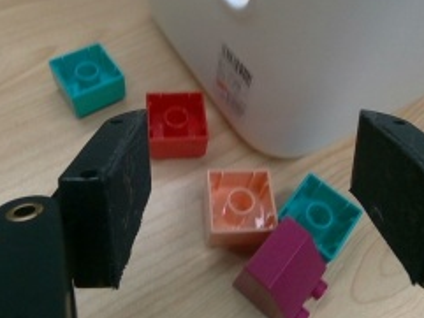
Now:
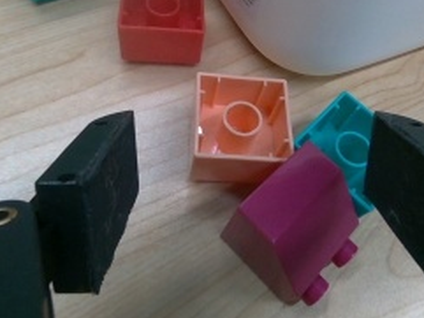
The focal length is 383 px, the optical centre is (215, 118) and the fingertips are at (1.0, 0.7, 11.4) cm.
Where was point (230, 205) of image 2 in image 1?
[236, 262]
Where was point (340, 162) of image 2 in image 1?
[310, 227]
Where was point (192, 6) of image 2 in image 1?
[197, 116]
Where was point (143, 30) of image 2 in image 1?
[162, 139]
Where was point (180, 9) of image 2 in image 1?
[188, 120]
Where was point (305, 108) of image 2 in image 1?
[283, 181]
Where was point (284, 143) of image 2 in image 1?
[270, 216]
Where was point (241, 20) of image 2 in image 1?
[234, 123]
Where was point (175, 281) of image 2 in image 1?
out of view
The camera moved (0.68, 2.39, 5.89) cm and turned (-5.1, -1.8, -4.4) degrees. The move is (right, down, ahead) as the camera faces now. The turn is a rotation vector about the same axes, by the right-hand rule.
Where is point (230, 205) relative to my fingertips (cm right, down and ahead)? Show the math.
In image 1: (236, 262)
Lens distortion: small
Without the rotation = (236, 262) rotated by (5.1, 1.8, 4.4) degrees = (238, 226)
Parallax in y = 226 - 205 = 21 px
Pixels from centre = 226 - 118 = 108 px
Depth = (focal length * move down - pixels from centre * move ahead) / parallax = (383 * 2.39 - 108 * 5.89) / 21 = (915.37 - 636.12) / 21 = 279.25 / 21 = 13.3 cm
Right of the camera = (x - centre x) * depth / focal length = (230 - 215) * 13.3 / 383 = 0.5 cm
Down from the camera = (y - centre y) * depth / focal length = (205 - 118) * 13.3 / 383 = 3.0 cm
Offset = (right, down, depth) - fingertips = (0.5, 3.0, 13.3) - (1.0, 0.7, 11.4) = (-0.5, 2.3, 1.9) cm
Between the fingers? no
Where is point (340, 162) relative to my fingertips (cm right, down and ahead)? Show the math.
In image 1: (310, 227)
Lens distortion: small
Without the rotation = (310, 227) rotated by (5.1, 1.8, 4.4) degrees = (313, 199)
Parallax in y = 199 - 162 = 37 px
Pixels from centre = 199 - 118 = 81 px
Depth = (focal length * move down - pixels from centre * move ahead) / parallax = (383 * 2.39 - 81 * 5.89) / 37 = (915.37 - 477.09) / 37 = 438.28 / 37 = 11.8 cm
Right of the camera = (x - centre x) * depth / focal length = (340 - 215) * 11.8 / 383 = 3.9 cm
Down from the camera = (y - centre y) * depth / focal length = (162 - 118) * 11.8 / 383 = 1.4 cm
Offset = (right, down, depth) - fingertips = (3.9, 1.4, 11.8) - (1.0, 0.7, 11.4) = (2.9, 0.7, 0.4) cm
Between the fingers? maybe
